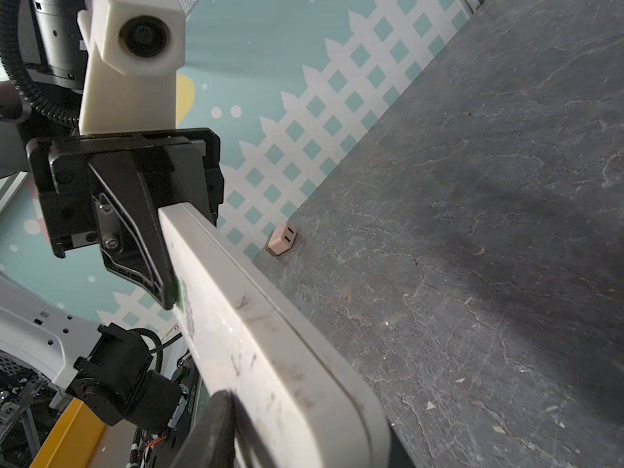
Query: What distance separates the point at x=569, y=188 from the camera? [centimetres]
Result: 23.9
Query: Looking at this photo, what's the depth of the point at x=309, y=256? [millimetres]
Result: 477
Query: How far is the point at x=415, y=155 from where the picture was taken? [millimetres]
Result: 424
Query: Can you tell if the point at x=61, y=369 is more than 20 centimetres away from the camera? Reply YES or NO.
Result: YES
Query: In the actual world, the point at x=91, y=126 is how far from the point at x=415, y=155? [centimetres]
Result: 35.4
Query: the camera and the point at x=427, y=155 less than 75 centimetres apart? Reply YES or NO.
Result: YES
